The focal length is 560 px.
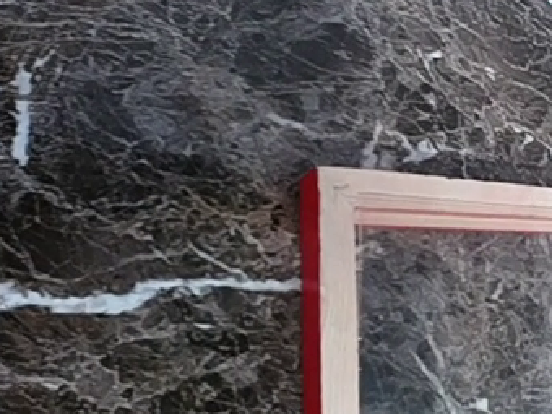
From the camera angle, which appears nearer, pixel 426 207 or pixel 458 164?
pixel 426 207

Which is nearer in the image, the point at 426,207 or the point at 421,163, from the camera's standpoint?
the point at 426,207

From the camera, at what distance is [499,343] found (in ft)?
0.82

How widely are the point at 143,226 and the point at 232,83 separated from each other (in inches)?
2.81

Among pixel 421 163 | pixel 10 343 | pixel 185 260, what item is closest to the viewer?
pixel 10 343

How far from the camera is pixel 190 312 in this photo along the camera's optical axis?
0.684 feet

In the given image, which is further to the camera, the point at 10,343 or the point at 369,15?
the point at 369,15

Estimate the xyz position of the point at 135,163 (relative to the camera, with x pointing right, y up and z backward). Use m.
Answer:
(-0.055, 0.017, -0.213)

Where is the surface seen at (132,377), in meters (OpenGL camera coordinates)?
(-0.054, -0.063, -0.197)

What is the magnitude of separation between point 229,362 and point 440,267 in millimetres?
106

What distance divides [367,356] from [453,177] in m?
0.09

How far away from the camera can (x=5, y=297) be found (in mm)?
187

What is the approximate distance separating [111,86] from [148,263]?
7.2 centimetres

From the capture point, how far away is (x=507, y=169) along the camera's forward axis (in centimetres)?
27.3

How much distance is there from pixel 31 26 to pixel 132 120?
6.0 cm

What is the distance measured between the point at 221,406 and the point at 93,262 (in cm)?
7.3

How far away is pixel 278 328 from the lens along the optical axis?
0.717 ft

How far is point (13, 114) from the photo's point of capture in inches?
7.88

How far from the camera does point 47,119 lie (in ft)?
0.67

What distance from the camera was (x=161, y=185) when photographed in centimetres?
21.4

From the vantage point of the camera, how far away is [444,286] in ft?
0.81

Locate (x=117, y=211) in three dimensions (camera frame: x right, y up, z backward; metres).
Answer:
(-0.060, -0.002, -0.207)

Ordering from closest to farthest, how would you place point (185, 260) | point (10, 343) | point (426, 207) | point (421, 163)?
point (10, 343) < point (185, 260) < point (426, 207) < point (421, 163)
